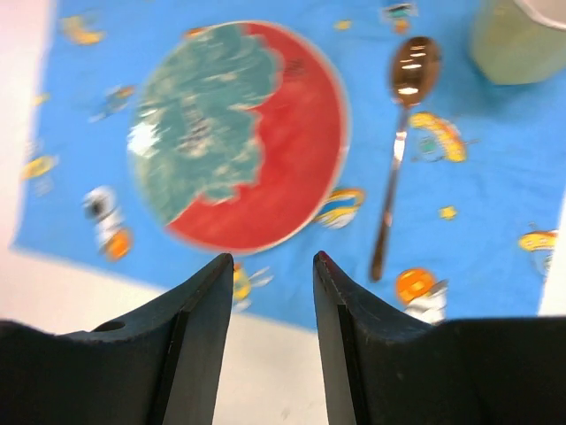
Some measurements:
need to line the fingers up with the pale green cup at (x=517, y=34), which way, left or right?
right
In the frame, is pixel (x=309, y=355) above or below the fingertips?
below
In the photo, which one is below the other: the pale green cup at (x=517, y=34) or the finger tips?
the finger tips
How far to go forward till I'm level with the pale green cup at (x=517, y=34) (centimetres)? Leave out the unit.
14.2
